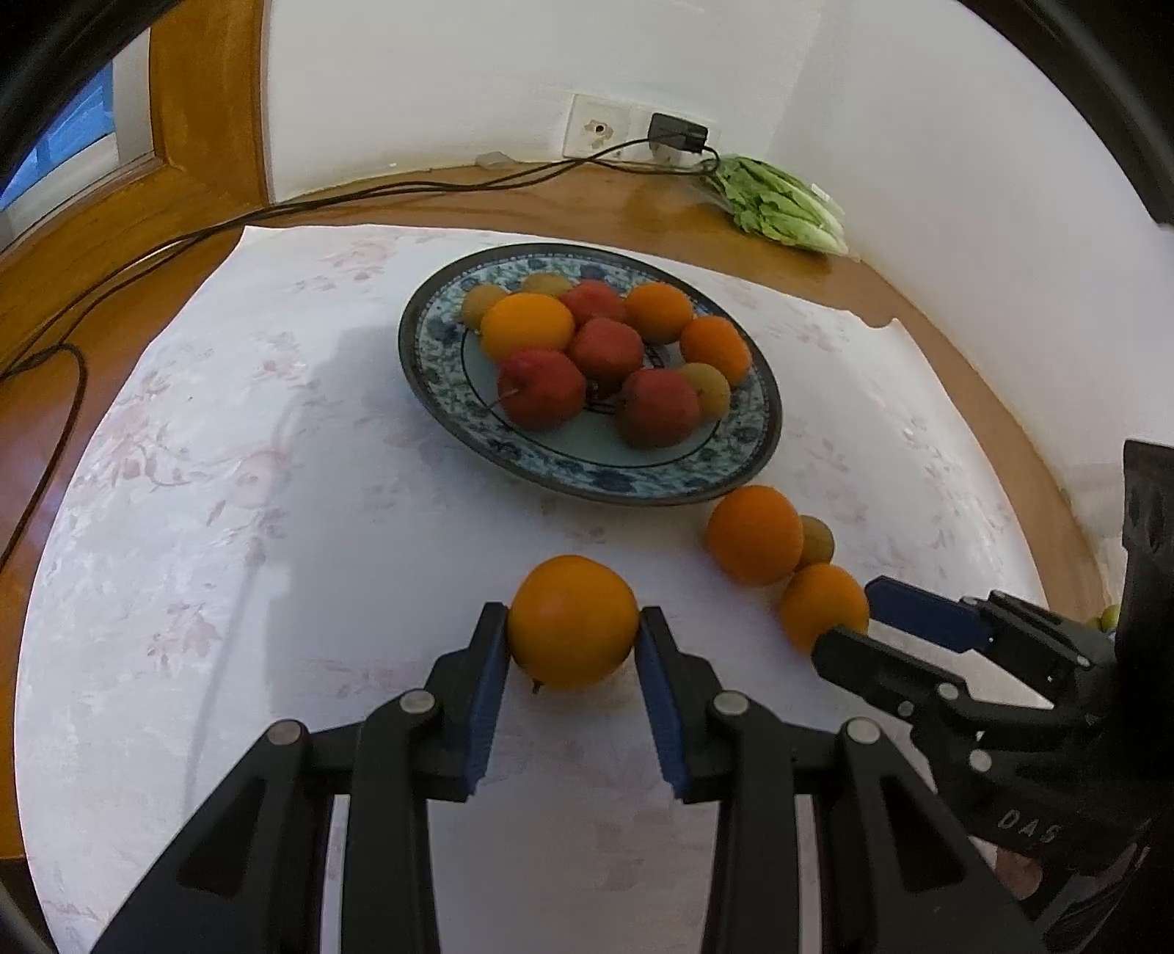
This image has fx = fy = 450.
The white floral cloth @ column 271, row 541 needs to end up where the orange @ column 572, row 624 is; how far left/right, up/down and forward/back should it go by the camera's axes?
Right: 10.1 cm, down: 1.5 cm, back: 2.4 cm
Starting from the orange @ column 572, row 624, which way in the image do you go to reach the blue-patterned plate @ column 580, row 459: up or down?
Up
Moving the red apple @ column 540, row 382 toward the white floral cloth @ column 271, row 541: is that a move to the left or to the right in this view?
Left
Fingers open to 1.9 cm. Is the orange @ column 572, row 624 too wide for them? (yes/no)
Yes
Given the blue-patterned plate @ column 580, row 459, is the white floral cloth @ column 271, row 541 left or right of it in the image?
Left
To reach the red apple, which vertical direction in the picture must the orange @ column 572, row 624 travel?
Up
